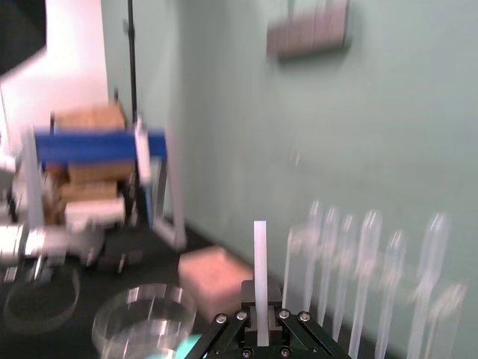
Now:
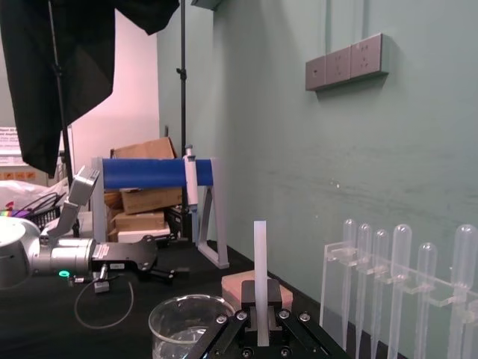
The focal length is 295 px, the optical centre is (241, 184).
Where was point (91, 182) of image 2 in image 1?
[13, 167]
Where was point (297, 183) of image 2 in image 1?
[256, 156]
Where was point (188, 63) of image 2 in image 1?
[138, 20]
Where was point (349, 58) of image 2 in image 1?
[313, 26]
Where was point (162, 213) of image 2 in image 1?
[115, 183]
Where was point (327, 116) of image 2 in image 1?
[288, 87]
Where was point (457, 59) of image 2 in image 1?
[419, 36]
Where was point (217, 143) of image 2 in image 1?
[172, 111]
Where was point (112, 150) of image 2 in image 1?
[52, 116]
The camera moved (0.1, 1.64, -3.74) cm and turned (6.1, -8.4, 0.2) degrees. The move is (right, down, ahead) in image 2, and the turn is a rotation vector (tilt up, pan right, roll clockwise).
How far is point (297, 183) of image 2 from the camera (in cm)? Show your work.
Same point in image 1: (256, 156)
Lens distortion: small
Corrected for the turn = (256, 156) rotated by (-6.1, 8.4, -0.2) degrees = (300, 187)
Disparity in y = 187 - 183 = 4 px, too small to triangulate
Depth by eye ≈ 102.6 cm
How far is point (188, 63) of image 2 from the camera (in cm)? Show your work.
Same point in image 1: (138, 20)
Lens distortion: small
Corrected for the turn = (138, 20) rotated by (-6.1, 8.4, -0.2) degrees = (188, 64)
Disparity in y = 64 - 63 = 1 px, too small to triangulate
Depth by eye ≈ 194.0 cm
